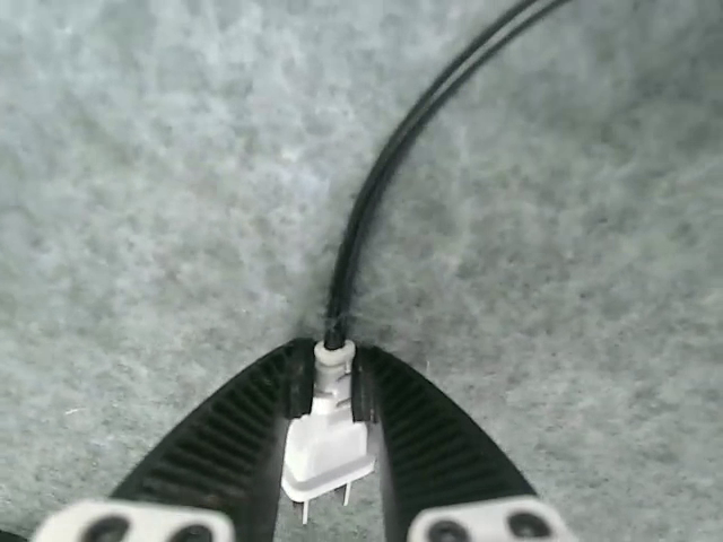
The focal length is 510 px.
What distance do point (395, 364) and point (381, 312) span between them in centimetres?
1.3

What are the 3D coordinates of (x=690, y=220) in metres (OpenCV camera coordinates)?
(0.056, -0.009, 0.091)

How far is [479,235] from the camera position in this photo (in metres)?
0.10

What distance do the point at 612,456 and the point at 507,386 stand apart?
0.04m

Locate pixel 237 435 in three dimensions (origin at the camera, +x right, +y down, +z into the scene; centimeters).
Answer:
(-2.4, 3.0, 9.2)

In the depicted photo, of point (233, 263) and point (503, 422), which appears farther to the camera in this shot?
point (503, 422)

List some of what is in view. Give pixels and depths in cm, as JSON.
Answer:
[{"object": "white two-prong plug", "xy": [328, 446], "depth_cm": 12.4}]

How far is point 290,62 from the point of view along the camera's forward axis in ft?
0.26

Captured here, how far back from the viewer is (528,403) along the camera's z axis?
0.12 m

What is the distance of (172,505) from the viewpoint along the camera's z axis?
7.7 cm

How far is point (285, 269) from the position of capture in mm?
104

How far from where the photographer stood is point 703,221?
0.297ft

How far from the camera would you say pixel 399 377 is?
0.358ft

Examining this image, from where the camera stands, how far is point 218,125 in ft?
0.28

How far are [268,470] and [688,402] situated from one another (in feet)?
0.32

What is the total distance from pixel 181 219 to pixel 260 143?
2.4cm

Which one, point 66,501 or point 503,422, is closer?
point 503,422
